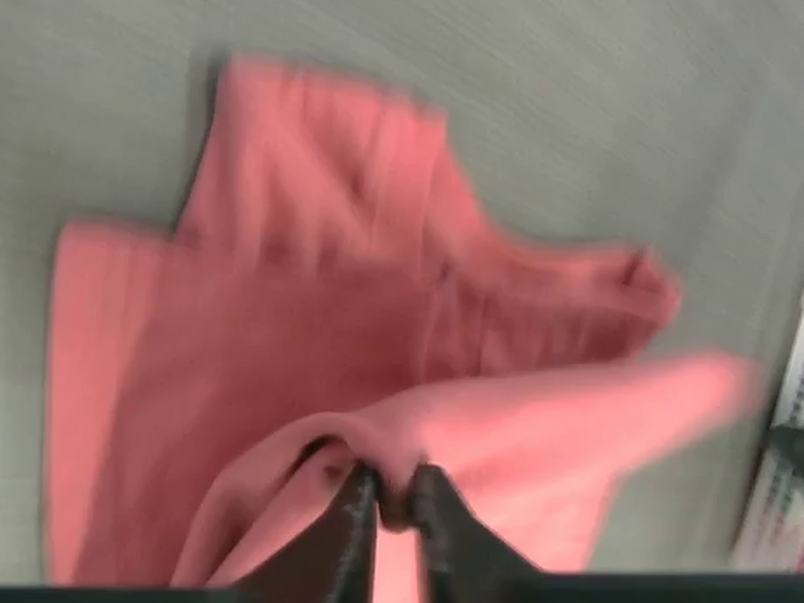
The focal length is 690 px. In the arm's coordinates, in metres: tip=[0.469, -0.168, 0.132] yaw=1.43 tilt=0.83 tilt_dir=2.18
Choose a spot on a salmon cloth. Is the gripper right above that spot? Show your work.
Salmon cloth: at (293, 316)
Spot straight below the gripper: (388, 466)
Offset right in the picture ≈ 0.036 m (measured in the arm's xy plane; from this camera angle, the point appears left of the landing spot)
Offset up in the picture ≈ 0.008 m
Picture right, in the arm's axes = (cos(yaw), sin(yaw)) = (cos(1.43), sin(1.43)) = (0.140, 0.990)
Picture up, in the arm's axes = (-sin(yaw), cos(yaw)) = (-0.990, 0.140)
Move = offset right · picture right + offset up · picture up = 0.036 · (0.140, 0.990) + 0.008 · (-0.990, 0.140) = (-0.003, 0.037) m
Goal = tip + move = (0.469, -0.168) + (-0.003, 0.037) = (0.466, -0.131) m
Distance to move = √((-0.003)² + 0.037²) = 0.037 m
Lined up (within 0.02 m)? 0.037 ≥ 0.02, so no
